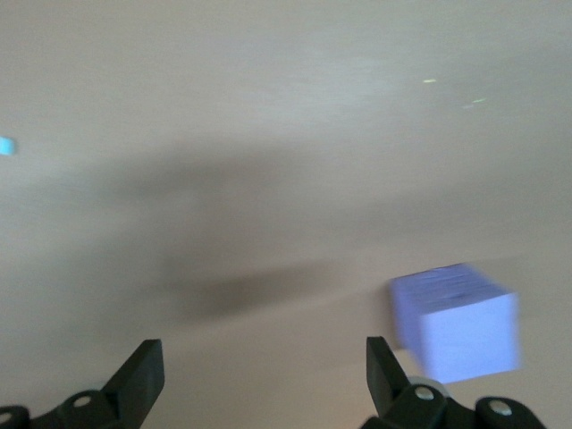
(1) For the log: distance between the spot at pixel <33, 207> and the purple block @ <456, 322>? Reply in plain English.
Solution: My estimate is 31.3cm.
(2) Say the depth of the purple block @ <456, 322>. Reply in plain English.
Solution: It's about 23.2cm away.
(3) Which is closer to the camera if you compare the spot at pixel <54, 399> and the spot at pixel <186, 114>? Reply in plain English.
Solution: The spot at pixel <186, 114> sits closer.
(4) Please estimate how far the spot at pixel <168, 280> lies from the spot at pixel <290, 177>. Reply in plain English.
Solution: Roughly 12.6cm in a straight line.
